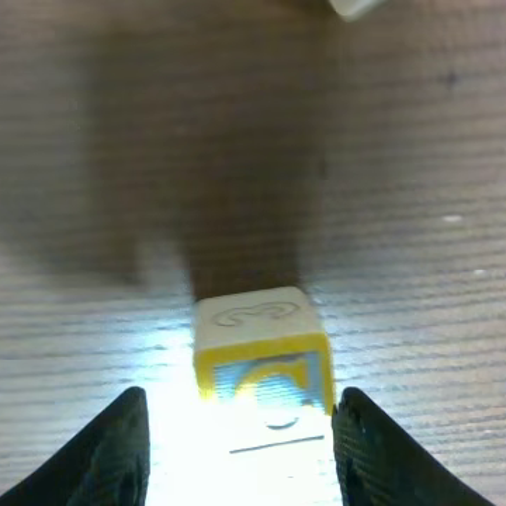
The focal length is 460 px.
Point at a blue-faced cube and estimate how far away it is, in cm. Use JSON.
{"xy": [260, 339], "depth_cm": 9.5}
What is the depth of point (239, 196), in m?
0.117
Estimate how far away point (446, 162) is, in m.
0.118
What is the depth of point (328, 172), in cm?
11.7
